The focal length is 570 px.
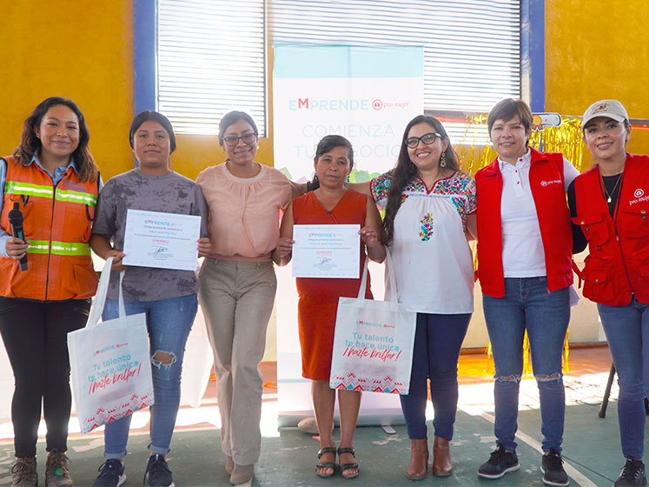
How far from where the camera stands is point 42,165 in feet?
8.18

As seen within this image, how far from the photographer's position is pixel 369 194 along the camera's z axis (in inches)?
109

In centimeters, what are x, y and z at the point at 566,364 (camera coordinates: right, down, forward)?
(215, 108, 502)

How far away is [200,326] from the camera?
2.93 m

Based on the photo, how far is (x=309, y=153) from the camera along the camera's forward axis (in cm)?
349

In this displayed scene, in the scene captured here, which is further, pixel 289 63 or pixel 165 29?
pixel 165 29

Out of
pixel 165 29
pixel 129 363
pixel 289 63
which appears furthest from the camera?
pixel 165 29

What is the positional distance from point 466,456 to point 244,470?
113 cm

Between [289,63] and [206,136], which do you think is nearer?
[289,63]

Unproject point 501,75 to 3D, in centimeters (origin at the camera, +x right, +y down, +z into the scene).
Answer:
(207, -196, 661)

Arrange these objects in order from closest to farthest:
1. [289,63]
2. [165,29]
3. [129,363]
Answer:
[129,363] < [289,63] < [165,29]

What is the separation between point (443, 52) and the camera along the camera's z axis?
644 cm

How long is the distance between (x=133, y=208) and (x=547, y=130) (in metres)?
3.81

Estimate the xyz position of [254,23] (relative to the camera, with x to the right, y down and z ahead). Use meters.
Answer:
(-0.73, -2.28, 5.92)

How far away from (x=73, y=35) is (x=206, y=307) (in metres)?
4.04

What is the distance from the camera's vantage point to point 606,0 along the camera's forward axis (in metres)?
6.55

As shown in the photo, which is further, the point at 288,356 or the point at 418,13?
the point at 418,13

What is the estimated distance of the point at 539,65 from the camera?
21.2 ft

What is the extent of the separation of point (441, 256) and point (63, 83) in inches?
176

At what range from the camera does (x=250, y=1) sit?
5899 mm

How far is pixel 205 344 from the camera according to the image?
292cm

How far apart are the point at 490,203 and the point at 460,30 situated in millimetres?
4635

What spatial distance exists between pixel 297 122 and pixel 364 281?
1.35 m
